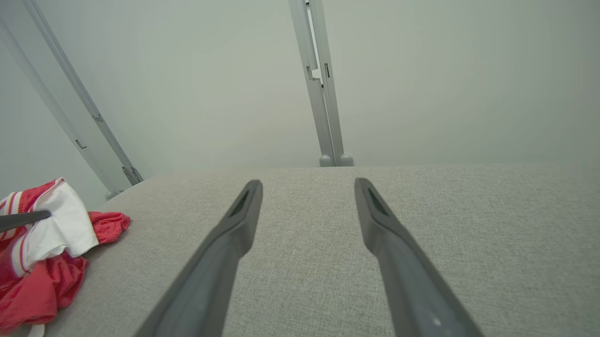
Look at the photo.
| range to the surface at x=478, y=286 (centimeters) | 18 |
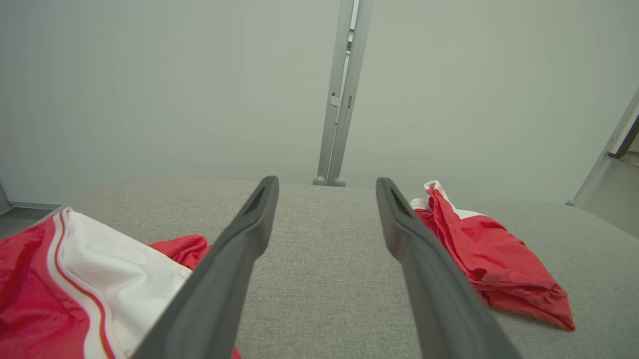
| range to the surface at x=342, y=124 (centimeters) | 72 |
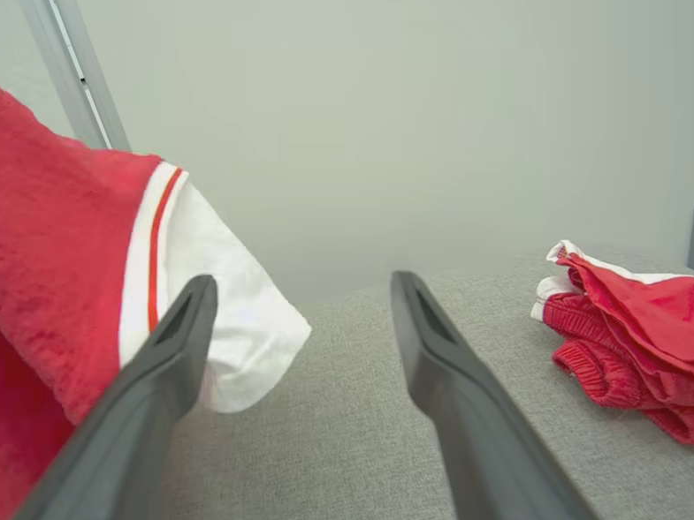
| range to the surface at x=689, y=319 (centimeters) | 33 |
